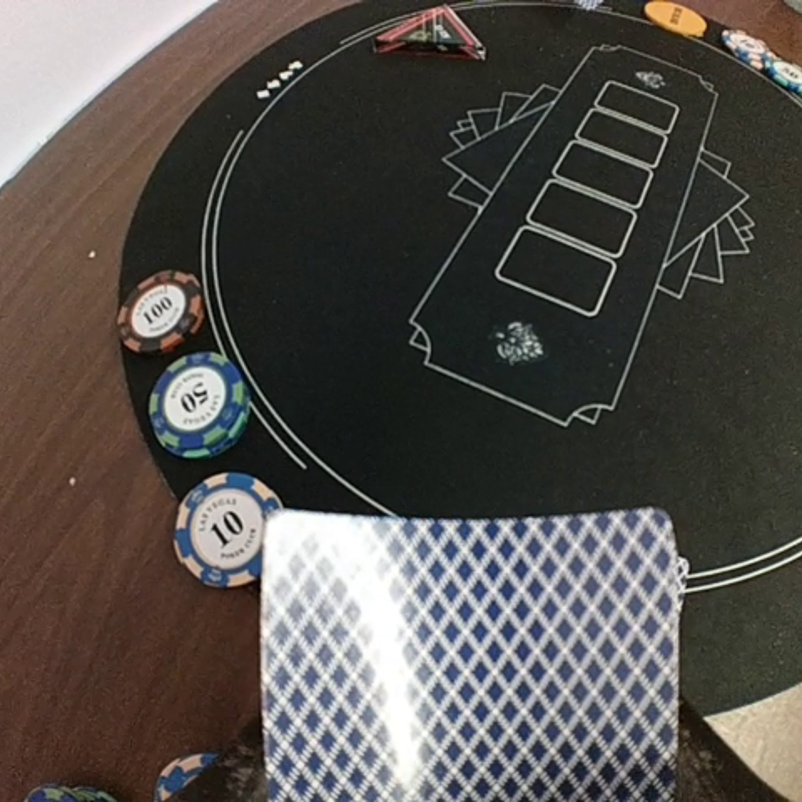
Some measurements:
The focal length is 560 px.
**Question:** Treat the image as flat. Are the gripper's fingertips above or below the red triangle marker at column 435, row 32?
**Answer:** below

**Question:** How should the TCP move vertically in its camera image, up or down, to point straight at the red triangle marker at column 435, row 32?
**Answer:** up

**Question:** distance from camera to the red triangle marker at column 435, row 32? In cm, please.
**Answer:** 29.8

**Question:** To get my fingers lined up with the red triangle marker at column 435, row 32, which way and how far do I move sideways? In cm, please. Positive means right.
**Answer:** -2.7

